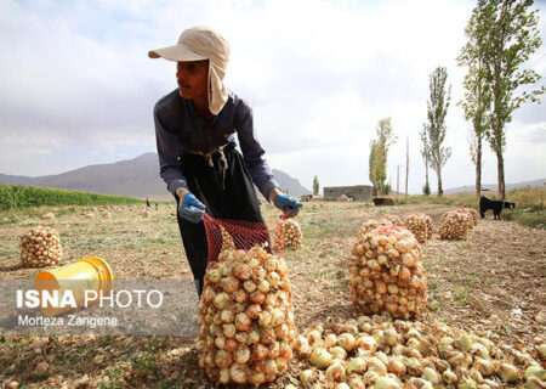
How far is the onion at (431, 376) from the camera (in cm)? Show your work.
Opposite edges: (422, 371), (439, 380)
Real size ~ 12.3 cm
Size in pixels = sqrt((439 - 422)**2 + (380 - 371)**2) = 19 px
Focal length ~ 290 px
Distance from the camera = focal length * real size / size in pixels = 290 * 12.3 / 19 = 187.7 cm
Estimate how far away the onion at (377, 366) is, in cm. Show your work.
Opposite edges: (367, 360), (387, 372)
Real size ~ 15.1 cm
Size in pixels = sqrt((387 - 367)**2 + (372 - 360)**2) = 23 px
Distance from the camera = focal length * real size / size in pixels = 290 * 15.1 / 23 = 190.4 cm
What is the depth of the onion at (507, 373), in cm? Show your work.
Opposite edges: (497, 372), (519, 372)
Real size ~ 14.2 cm
Size in pixels = 519 - 497 = 22 px
Distance from the camera = focal length * real size / size in pixels = 290 * 14.2 / 22 = 187.2 cm
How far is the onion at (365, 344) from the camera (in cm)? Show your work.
Opposite edges: (357, 344), (377, 344)
Real size ~ 14.9 cm
Size in pixels = 377 - 357 = 20 px
Distance from the camera = focal length * real size / size in pixels = 290 * 14.9 / 20 = 216.1 cm
